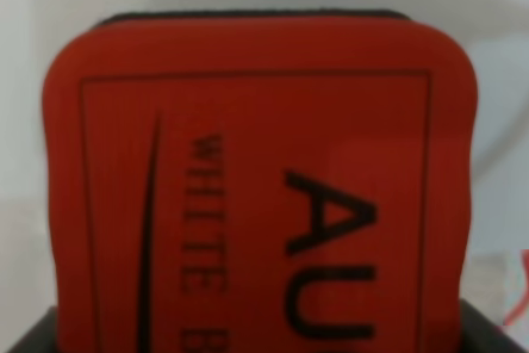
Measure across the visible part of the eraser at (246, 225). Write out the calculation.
Physical span ~ 5.3 cm
Edge pixels: (50, 225), (468, 225)
Apparent span = 468 - 50 = 418 px
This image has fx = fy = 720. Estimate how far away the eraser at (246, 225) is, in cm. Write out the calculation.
Depth = focal length * physical span / apparent span = 720 * 5.3 / 418 = 9.1 cm
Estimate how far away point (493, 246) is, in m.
0.197
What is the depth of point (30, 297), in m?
0.199
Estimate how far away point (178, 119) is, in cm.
8.9
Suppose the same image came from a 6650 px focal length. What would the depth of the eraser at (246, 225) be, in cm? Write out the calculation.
Depth = focal length * physical span / apparent span = 6650 * 5.3 / 418 = 84.3 cm
